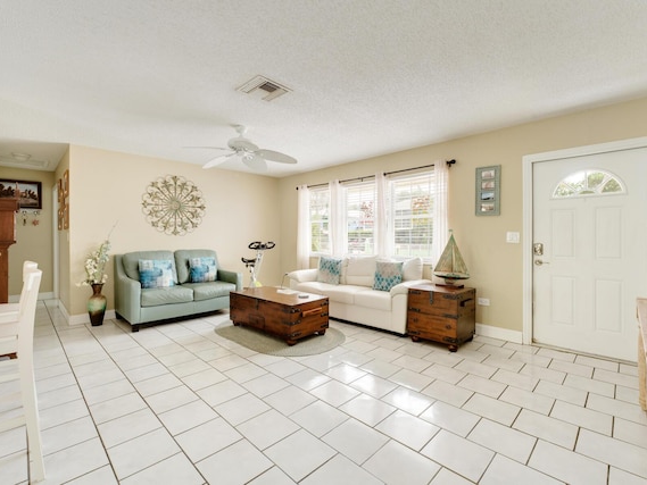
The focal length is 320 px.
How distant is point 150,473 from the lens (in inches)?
64.6

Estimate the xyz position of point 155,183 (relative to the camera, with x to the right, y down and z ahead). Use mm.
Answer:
(-2709, -952, 5083)

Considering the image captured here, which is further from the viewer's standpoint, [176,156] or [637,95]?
[176,156]

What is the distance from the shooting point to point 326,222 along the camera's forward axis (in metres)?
5.97

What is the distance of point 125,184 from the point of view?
15.7ft

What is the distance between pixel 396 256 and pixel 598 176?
2.48 metres

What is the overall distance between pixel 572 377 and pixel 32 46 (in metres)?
4.89

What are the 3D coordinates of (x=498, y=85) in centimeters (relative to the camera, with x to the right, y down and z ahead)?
(148, -132, 270)

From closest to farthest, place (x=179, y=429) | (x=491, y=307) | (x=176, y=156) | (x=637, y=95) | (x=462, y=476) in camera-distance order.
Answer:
(x=462, y=476)
(x=179, y=429)
(x=637, y=95)
(x=491, y=307)
(x=176, y=156)

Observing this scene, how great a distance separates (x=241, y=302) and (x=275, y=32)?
123 inches

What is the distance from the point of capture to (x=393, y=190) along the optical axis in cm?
489

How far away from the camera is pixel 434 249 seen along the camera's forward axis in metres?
4.24

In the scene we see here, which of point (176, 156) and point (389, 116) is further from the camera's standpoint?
point (176, 156)

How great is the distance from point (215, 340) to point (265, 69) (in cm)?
290

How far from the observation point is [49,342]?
3.60 meters

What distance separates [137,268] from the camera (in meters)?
4.58

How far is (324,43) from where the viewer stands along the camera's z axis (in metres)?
2.11

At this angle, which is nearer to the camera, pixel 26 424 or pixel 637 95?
pixel 26 424

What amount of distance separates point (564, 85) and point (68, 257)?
19.8 ft

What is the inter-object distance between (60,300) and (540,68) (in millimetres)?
7240

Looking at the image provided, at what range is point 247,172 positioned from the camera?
6278 millimetres

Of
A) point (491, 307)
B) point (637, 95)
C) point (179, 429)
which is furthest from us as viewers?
point (491, 307)

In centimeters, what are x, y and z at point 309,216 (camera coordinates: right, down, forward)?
(-27, -51, 617)
